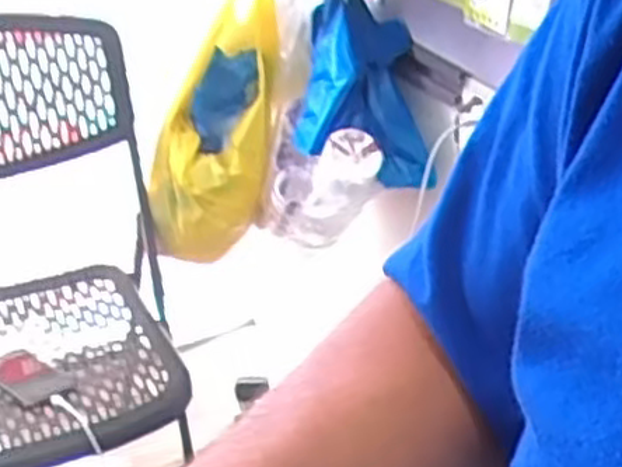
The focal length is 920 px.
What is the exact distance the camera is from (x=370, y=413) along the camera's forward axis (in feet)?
1.07

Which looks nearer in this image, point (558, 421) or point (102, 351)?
point (558, 421)

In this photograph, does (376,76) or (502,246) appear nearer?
(502,246)

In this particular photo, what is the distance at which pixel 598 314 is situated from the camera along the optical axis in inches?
8.04

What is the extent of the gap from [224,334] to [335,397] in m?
1.76

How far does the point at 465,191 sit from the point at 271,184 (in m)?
1.10

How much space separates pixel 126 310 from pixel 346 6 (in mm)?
581

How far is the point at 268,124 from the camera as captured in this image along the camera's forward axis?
1.48 m

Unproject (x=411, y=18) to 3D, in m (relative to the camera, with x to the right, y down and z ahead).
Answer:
(0.151, -0.324, 1.383)

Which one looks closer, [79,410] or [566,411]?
[566,411]

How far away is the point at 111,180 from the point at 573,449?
1.34 m

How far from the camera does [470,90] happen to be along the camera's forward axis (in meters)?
1.34

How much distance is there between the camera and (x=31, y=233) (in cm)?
150.7

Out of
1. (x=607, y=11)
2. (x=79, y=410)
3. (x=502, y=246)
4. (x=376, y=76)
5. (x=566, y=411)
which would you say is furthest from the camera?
(x=376, y=76)

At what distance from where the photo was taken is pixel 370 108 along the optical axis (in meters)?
1.41

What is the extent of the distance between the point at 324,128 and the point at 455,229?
3.454ft

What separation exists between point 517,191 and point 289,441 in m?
0.11

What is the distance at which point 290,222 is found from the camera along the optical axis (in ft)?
4.61

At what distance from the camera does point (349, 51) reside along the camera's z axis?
1452mm

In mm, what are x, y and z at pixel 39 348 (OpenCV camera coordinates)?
(-403, 172, 1432)

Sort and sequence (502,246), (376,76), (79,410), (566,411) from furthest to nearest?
(376,76) > (79,410) > (502,246) > (566,411)

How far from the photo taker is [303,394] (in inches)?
13.04

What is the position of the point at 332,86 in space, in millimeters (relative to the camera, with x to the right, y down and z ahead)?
(32, -216, 1356)
